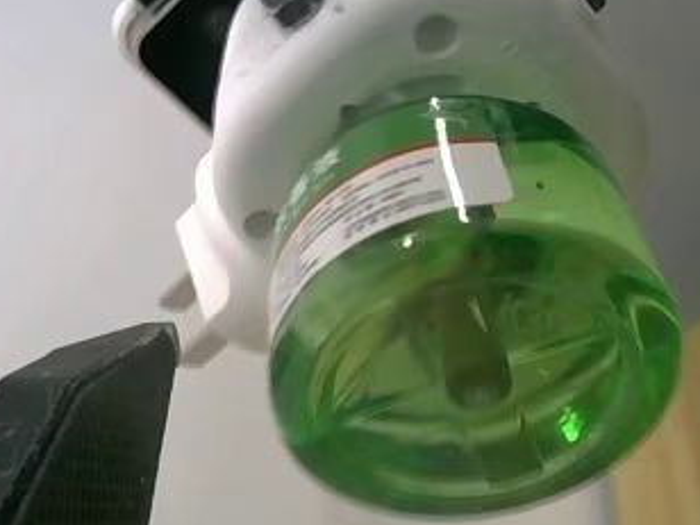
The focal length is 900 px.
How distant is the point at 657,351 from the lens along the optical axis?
0.101 metres

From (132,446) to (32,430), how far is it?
0.64 inches

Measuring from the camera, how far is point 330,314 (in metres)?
0.097

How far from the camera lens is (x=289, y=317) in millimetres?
99

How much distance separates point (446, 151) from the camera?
10.0 cm

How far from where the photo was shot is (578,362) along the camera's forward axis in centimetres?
10.4

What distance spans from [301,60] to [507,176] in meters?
0.032

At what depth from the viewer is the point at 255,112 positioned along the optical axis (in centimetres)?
11.5

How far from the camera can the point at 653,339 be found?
0.331 ft

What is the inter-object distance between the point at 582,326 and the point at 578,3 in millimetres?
46

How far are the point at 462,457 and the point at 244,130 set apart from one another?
0.163ft

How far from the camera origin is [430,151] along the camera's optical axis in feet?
0.331

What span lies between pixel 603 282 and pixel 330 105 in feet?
0.135

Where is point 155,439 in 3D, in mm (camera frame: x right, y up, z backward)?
(-21, -19, -97)

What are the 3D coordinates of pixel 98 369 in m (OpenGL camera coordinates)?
(-0.022, -0.010, -0.082)

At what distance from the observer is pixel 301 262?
0.102 metres

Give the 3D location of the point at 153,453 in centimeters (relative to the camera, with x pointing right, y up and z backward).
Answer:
(-2.1, -2.0, -9.6)

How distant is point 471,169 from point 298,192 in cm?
2.6
